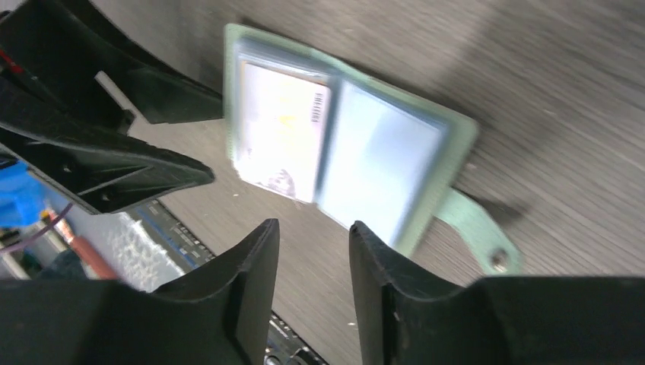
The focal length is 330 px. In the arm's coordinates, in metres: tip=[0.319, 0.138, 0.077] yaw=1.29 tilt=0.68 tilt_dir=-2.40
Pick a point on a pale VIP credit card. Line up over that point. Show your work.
Pale VIP credit card: at (283, 106)
Going straight down, the gripper lands at: (370, 174)
Offset right in the image ≈ -0.055 m
Offset up in the image ≈ 0.033 m
Image right, in the arm's axes = (cos(yaw), sin(yaw)) = (cos(1.29), sin(1.29)) = (0.277, 0.961)
Image up, in the arm's axes = (-sin(yaw), cos(yaw)) = (-0.961, 0.277)
Move = offset right × image right + offset up × image up = -0.055 × (0.277, 0.961) + 0.033 × (-0.961, 0.277) = (-0.047, -0.044) m
New position = tip + move = (0.319, 0.138) + (-0.047, -0.044) = (0.272, 0.094) m
Length of the move = √((-0.047)² + (-0.044)²) = 0.064 m
Lined up before the move (within 0.02 m)? 0.064 ≥ 0.02, so no
